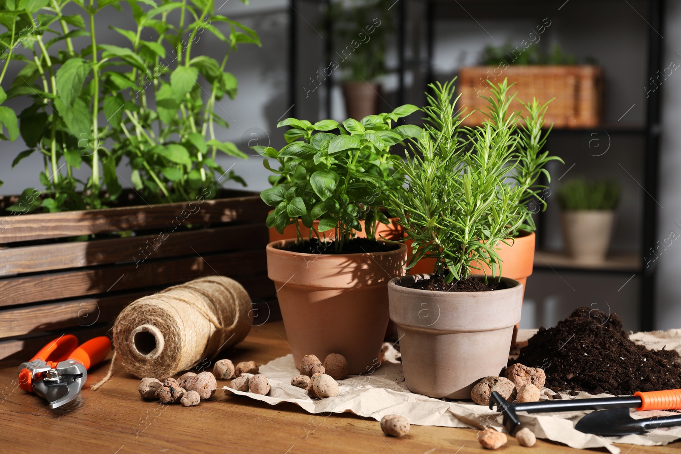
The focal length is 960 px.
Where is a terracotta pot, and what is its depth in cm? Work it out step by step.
Position in the image: (335, 301)
Endpoints: (267, 264), (384, 329)
Size in pixels = √((384 − 267)² + (329 − 264)²) = 134 px
Physical size ≈ 13.5 cm
Depth = focal length × physical size ÷ size in pixels = 960 × 13.5 ÷ 134 = 96.7 cm
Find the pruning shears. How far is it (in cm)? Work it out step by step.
Position in the image: (62, 368)
Endpoints: (24, 390), (108, 339)
Size in pixels = √((108 − 24)² + (390 − 339)²) = 98 px
Physical size ≈ 9.6 cm
Depth = focal length × physical size ÷ size in pixels = 960 × 9.6 ÷ 98 = 94.0 cm
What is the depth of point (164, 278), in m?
1.14
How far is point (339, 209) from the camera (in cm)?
94.7
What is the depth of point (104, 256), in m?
1.09
